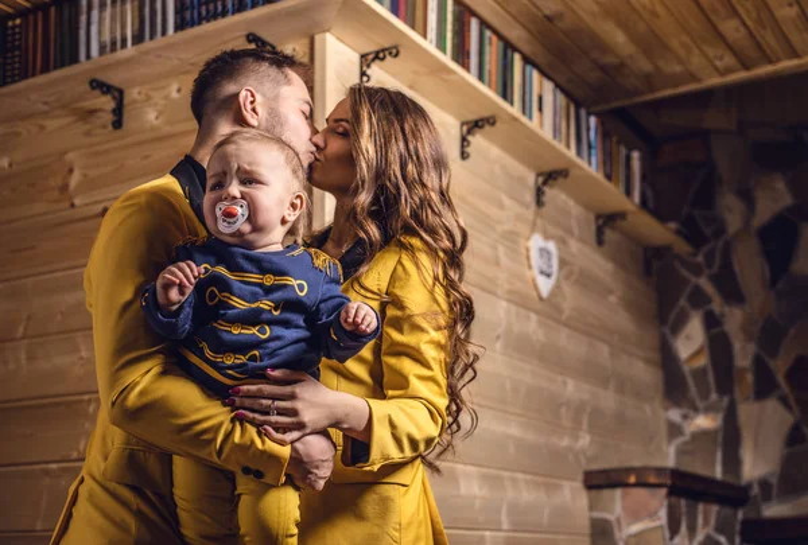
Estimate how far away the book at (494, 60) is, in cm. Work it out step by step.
Edges: (495, 34), (495, 92)
Physical span ~ 20.1 cm
Span in the image = 92 - 34 = 58 px
Focal length ~ 980 px
Depth = focal length * physical span / span in the image = 980 * 20.1 / 58 = 339.6 cm
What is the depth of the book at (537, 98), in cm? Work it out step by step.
Edges: (536, 69), (536, 125)
Physical span ~ 21.6 cm
Span in the image = 125 - 69 = 56 px
Depth = focal length * physical span / span in the image = 980 * 21.6 / 56 = 378.0 cm
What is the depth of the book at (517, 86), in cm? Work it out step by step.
Edges: (518, 52), (517, 110)
Physical span ~ 21.3 cm
Span in the image = sqrt((518 - 517)**2 + (110 - 52)**2) = 58 px
Depth = focal length * physical span / span in the image = 980 * 21.3 / 58 = 359.9 cm
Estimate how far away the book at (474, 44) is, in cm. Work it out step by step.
Edges: (475, 16), (474, 76)
Physical span ~ 20.3 cm
Span in the image = sqrt((475 - 474)**2 + (76 - 16)**2) = 60 px
Depth = focal length * physical span / span in the image = 980 * 20.3 / 60 = 331.6 cm
